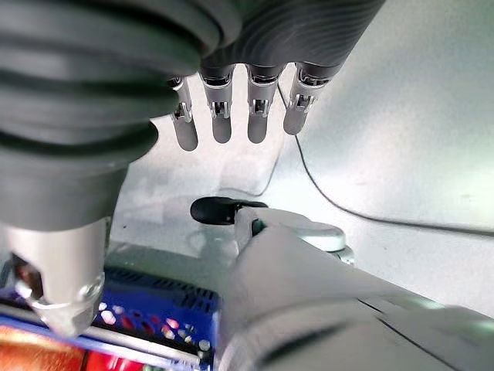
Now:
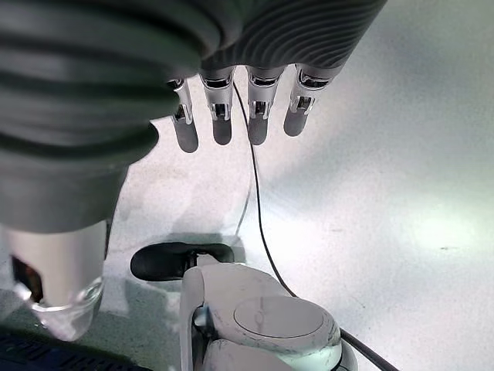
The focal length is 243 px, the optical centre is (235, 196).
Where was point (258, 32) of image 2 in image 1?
on the gripper
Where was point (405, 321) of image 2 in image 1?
[424, 261]
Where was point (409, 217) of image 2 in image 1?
[432, 169]
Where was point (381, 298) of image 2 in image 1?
[402, 241]
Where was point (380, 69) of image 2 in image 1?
[407, 26]
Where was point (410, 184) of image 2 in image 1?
[434, 138]
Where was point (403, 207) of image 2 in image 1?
[426, 160]
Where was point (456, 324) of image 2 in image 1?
[473, 263]
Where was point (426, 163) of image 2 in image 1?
[451, 117]
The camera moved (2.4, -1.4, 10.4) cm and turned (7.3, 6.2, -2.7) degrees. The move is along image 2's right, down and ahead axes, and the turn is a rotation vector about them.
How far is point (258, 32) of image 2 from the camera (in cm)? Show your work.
Match in image 1: it moves with the camera, so can't triangulate
Depth ≈ 6.5 cm
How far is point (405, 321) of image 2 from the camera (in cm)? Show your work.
Match in image 1: (424, 261)
Lens distortion: small
Without the rotation = (424, 261) rotated by (-7.3, -6.2, 2.7) degrees = (388, 297)
Parallax in y = 297 - 321 = -24 px
Pixels from centre = 297 - 196 = 101 px
Depth = (focal length · move down - pixels from centre · move ahead) / parallax = (243 · (-1.4) - 101 · 10.4) / (-24) = (-340.2 - 1050.4) / (-24) = -1390.6 / (-24) = 57.9 cm
